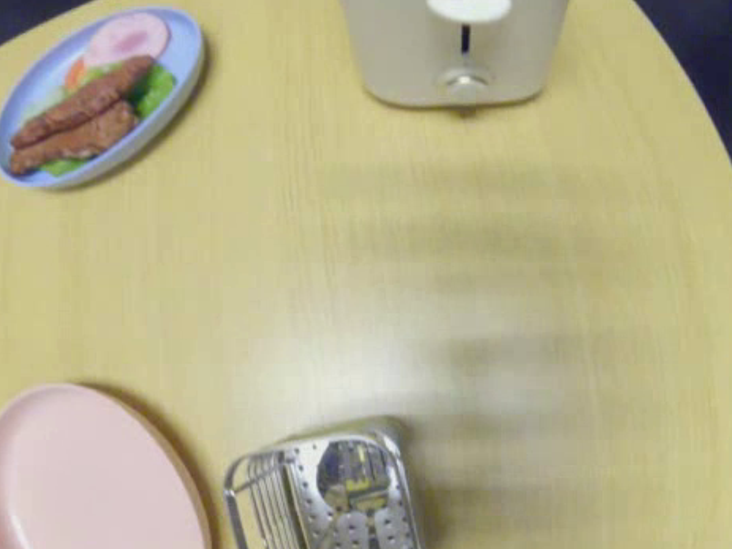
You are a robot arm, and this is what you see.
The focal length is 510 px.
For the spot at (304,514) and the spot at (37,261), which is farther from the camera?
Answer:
the spot at (37,261)
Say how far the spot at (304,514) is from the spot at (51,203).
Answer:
approx. 13.1 inches
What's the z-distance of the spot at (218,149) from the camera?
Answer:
approx. 13.6 inches
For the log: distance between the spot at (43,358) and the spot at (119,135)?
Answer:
approx. 7.5 inches
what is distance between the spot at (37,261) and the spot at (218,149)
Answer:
approx. 6.7 inches
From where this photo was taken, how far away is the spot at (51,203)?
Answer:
approx. 13.9 inches
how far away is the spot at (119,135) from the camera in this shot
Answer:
approx. 12.6 inches
